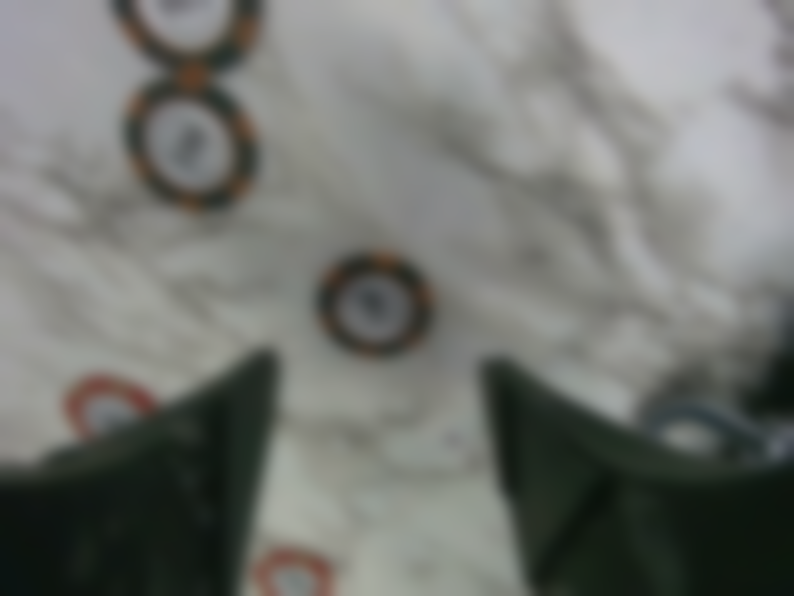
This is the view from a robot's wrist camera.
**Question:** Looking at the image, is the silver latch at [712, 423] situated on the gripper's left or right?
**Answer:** Right

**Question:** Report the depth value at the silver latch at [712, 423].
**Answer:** 166 millimetres

